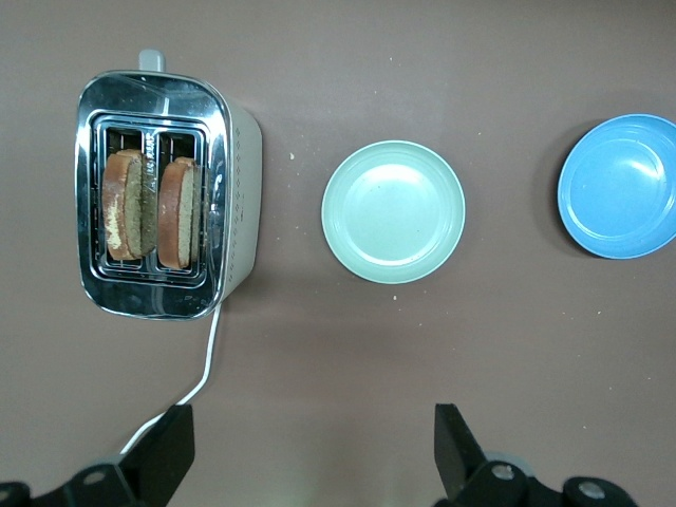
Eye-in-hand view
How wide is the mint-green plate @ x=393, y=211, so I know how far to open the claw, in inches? roughly 7.9 in
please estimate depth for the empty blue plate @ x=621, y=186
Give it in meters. roughly 0.573 m
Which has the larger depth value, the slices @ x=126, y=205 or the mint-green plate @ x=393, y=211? the mint-green plate
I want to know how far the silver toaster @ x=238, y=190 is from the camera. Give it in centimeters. roughly 44.0 cm
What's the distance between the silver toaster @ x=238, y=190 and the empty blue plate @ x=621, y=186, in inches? roughly 20.7 in
